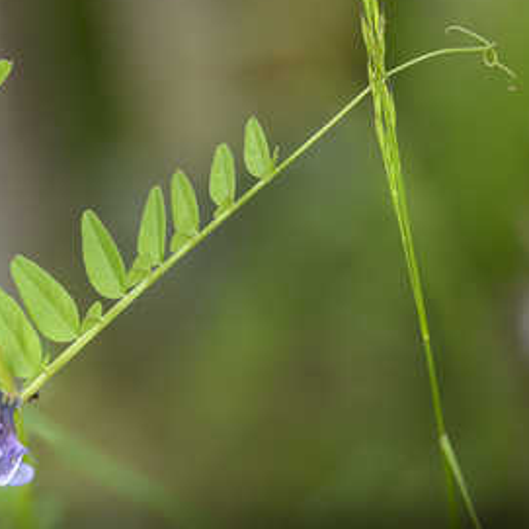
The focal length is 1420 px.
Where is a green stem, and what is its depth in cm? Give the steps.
Pixel: (215, 223)
Edge pixels: (20, 395), (485, 47)
Span in the image = sqrt((485 - 20)^2 + (395 - 47)^2) = 581 px
Actual span: about 10.7 cm
Depth = focal length * actual span / span in the image = 1420 * 10.7 / 581 = 26.2 cm
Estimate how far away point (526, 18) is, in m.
0.365
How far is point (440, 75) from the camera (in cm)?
39.7
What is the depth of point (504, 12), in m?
0.377
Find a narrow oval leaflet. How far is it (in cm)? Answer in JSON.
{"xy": [12, 328], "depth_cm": 26.8}
